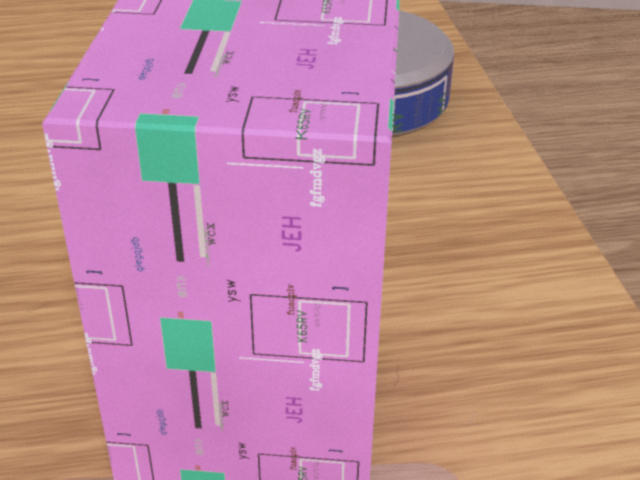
depth of the spot at <361, 290> Answer: 19.6 cm
Which has the lower depth value, the spot at <348, 182> or the spot at <279, 429>? Answer: The spot at <348, 182>
What's the length of the vector from the spot at <280, 378> to the spot at <361, 290>? Answer: 3.3 cm
Looking at this photo, what's the depth of the spot at <280, 378>? Answer: 21.4 cm
Quick one: depth of the spot at <531, 316>? Answer: 36.9 cm
What is the depth value of the spot at <123, 477>? Answer: 24.2 cm
